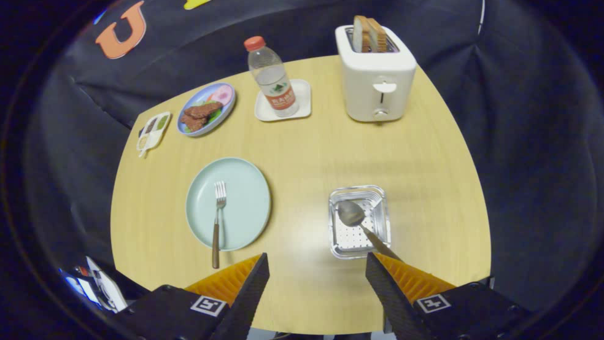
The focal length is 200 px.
Which is closest to the camera between the pale green plate at (x=232, y=205) and the spot at (x=422, y=56)? -> the pale green plate at (x=232, y=205)
The spot at (x=443, y=52) is how far from the camera (millimeters)? -> about 447 mm
What's the distance to the spot at (x=168, y=134) from the camera position (millimeters)? -> about 528 mm
The spot at (x=313, y=93) — depth (millimeters)? -> about 440 mm
The spot at (x=197, y=175) closer than 500 mm to the lens? Yes or no? -> yes
How far is it from the spot at (x=168, y=134) over to the pale green plate at (x=232, y=205) (millimeters)? -> about 401 mm
Estimate the distance between the camera and the spot at (x=294, y=59). Measure in millimeters. -> about 598 mm
Checking: how far is the spot at (x=449, y=282) from my camera right now (millimeters)? -> about 215 mm
